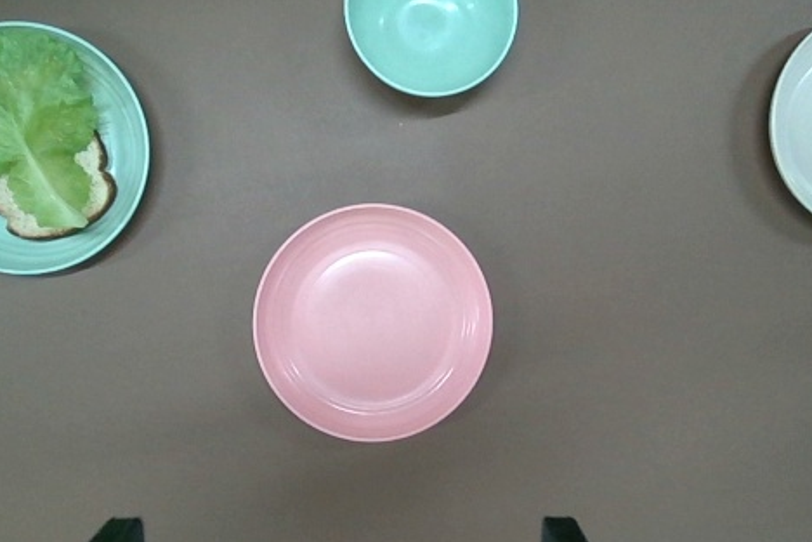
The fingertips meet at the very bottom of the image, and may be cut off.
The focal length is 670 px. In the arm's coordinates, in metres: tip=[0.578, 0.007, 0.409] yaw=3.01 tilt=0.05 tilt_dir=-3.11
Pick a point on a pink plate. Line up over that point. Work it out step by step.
Pink plate: pixel (373, 322)
Where the gripper would land: (349, 314)
Offset right in the image ≈ 0.020 m
Offset up in the image ≈ -0.007 m
Image right, in the arm's axes = (cos(yaw), sin(yaw)) = (cos(3.01), sin(3.01)) = (-0.991, 0.131)
Image up, in the arm's axes = (-sin(yaw), cos(yaw)) = (-0.131, -0.991)
Move = offset right · image right + offset up · image up = 0.020 · (-0.991, 0.131) + (-0.007) · (-0.131, -0.991) = (-0.019, 0.010) m
Target = tip + move = (0.578, 0.007) + (-0.019, 0.010) = (0.559, 0.017) m
Distance to move = √((-0.019)² + 0.010²) = 0.021 m
Lined up already (within 0.02 m)? 0.021 ≥ 0.02, so no
